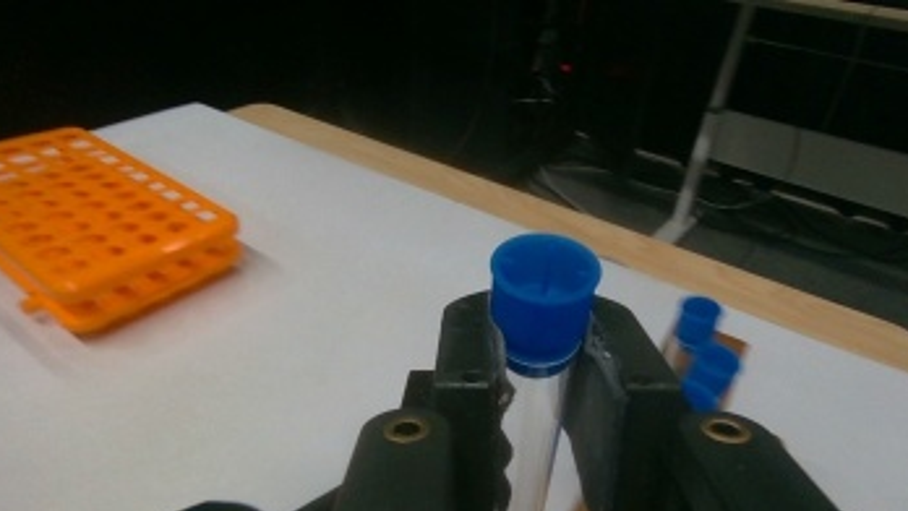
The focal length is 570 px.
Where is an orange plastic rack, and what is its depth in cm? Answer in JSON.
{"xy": [103, 235], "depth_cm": 37.3}
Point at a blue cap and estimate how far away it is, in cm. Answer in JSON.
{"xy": [544, 267], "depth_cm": 8.3}
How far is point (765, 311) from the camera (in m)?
0.469
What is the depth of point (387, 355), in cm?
36.8
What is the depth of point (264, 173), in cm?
56.4
